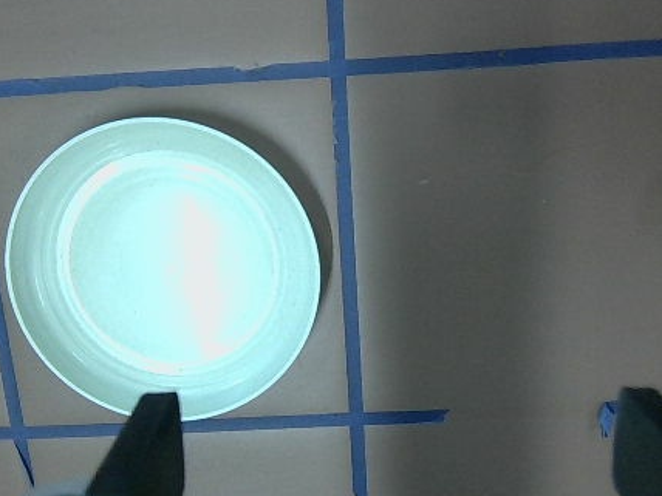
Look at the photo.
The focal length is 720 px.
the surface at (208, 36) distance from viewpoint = 43.7 cm
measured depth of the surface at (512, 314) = 47.5 cm
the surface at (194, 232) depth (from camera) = 46.3 cm
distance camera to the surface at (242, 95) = 44.5 cm
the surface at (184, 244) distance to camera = 46.6 cm
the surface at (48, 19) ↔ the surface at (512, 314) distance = 34.5 cm
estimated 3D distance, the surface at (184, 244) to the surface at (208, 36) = 13.1 cm
